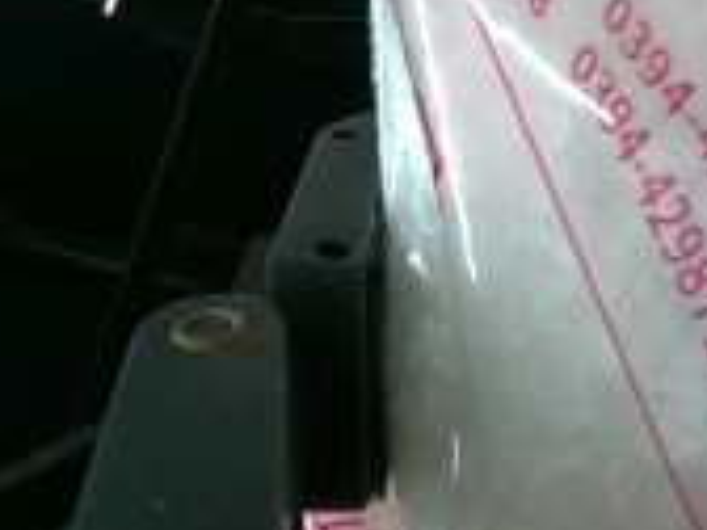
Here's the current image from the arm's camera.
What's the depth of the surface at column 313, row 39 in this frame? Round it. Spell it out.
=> One hundred sixty-one centimetres
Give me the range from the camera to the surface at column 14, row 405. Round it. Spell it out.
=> One hundred sixty-one centimetres
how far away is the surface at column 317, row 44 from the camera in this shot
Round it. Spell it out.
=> One hundred sixty-two centimetres
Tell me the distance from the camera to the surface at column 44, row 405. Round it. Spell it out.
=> One hundred sixty-two centimetres
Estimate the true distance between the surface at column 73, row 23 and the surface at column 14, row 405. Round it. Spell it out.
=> Sixty-five centimetres
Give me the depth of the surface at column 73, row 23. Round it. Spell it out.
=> One hundred sixty-three centimetres
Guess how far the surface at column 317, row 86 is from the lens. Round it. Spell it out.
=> One hundred sixty-two centimetres
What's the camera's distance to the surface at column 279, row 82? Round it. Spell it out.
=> One hundred sixty centimetres
